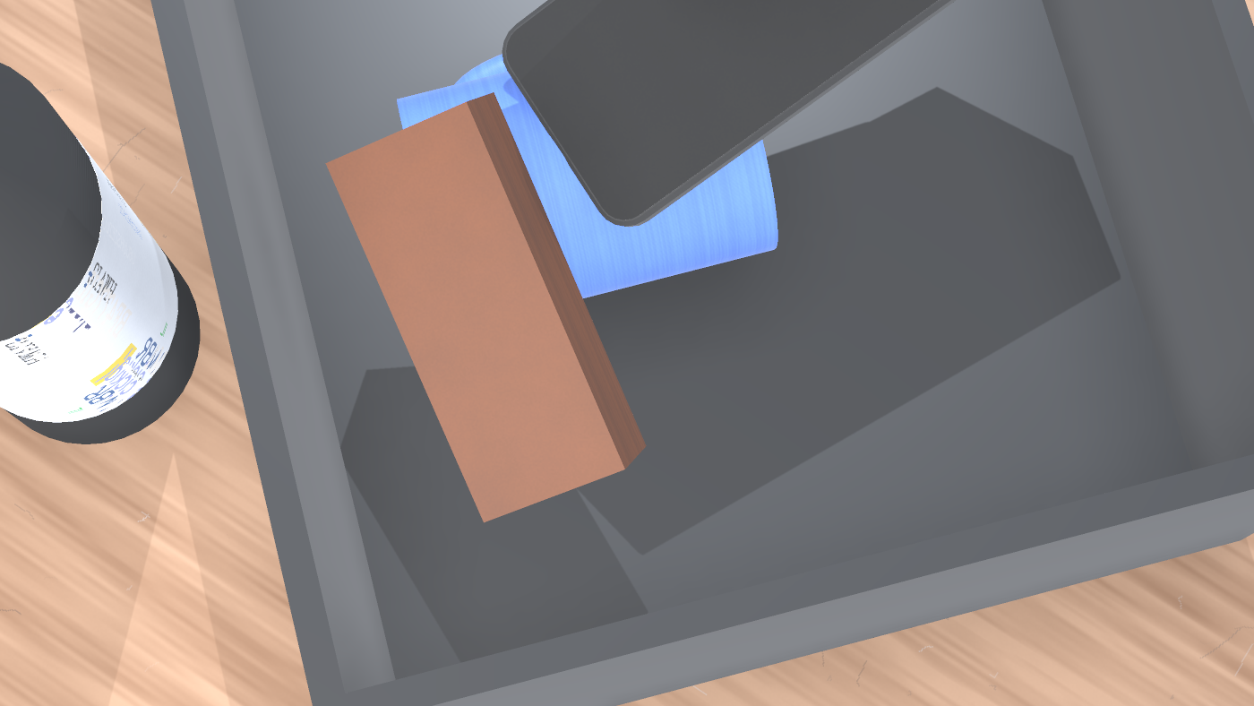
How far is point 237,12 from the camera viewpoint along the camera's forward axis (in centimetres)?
83.1

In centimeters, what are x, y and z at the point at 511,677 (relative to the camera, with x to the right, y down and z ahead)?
(-3.1, 8.6, 61.1)

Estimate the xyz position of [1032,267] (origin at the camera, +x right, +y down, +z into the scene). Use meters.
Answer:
(0.142, -0.030, 0.807)

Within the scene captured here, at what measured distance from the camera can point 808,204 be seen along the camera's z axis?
81.3 centimetres

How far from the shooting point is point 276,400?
0.628 meters

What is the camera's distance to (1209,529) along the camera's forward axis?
70.9 cm

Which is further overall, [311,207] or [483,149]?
[311,207]

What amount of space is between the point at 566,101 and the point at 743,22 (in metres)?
0.062

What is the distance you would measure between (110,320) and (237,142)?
67 millimetres

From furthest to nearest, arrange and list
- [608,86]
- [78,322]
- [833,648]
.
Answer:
[833,648] > [608,86] > [78,322]

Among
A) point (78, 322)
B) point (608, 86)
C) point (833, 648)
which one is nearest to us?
point (78, 322)

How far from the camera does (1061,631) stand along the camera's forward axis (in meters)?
0.782

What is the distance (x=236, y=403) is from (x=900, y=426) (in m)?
0.231

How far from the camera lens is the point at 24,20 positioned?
83.4 centimetres

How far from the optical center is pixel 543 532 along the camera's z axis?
788 millimetres

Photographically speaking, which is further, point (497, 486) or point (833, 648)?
point (833, 648)

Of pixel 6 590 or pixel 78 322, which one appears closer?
pixel 78 322

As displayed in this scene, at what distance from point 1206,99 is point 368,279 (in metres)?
0.296

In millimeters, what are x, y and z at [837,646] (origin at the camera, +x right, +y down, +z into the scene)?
(71, 99, 777)

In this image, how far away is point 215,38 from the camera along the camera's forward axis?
0.721 m

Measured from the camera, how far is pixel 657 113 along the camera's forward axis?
0.719 m

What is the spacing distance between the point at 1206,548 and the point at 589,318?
232 mm

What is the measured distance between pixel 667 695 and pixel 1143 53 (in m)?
0.263
